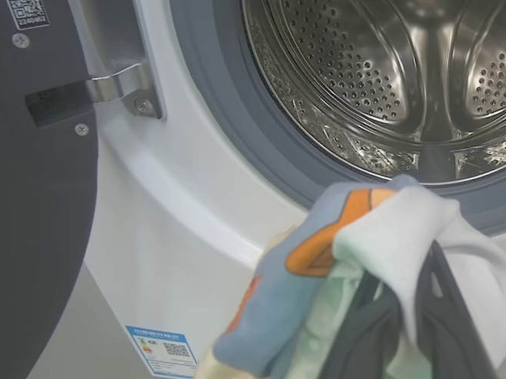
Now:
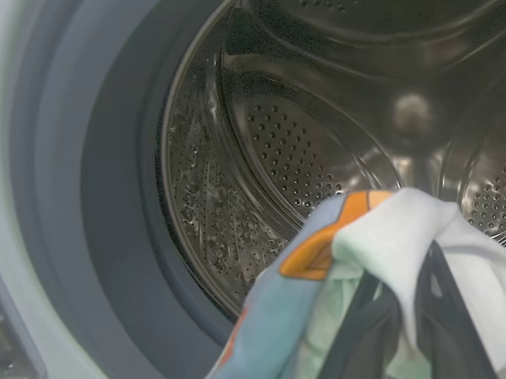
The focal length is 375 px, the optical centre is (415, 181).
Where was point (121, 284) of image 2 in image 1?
[221, 48]
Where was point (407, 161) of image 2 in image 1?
[422, 32]
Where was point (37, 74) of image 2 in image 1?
out of view
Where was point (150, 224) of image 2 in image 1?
[233, 20]
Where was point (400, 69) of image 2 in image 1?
out of view
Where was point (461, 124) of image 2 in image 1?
out of view
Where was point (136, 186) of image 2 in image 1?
out of view
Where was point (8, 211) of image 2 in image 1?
out of view
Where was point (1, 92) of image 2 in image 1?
out of view
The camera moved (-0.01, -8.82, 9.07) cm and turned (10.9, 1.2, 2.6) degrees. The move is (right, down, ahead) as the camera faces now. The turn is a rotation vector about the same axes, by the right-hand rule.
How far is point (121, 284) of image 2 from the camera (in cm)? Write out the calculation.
In image 1: (221, 48)
Lens distortion: too large to triangulate
Estimated depth ≈ 18.2 cm
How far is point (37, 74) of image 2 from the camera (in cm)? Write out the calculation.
In image 1: out of view, so can't triangulate
Estimated depth ≈ 12.8 cm
